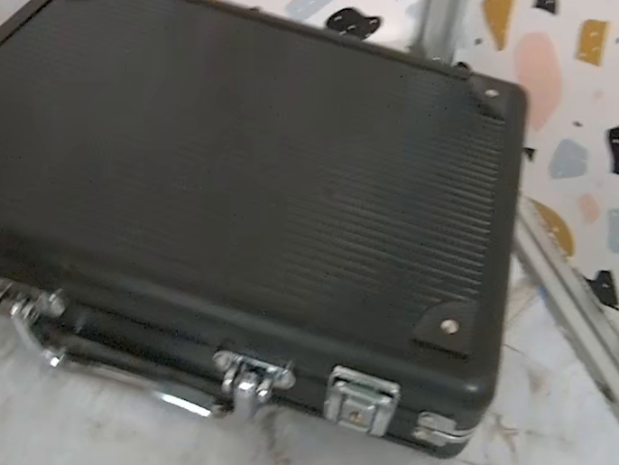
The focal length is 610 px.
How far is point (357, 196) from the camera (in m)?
0.284
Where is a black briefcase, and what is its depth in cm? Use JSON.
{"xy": [193, 199], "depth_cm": 26.9}
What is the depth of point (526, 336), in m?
0.324
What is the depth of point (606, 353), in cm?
35.1
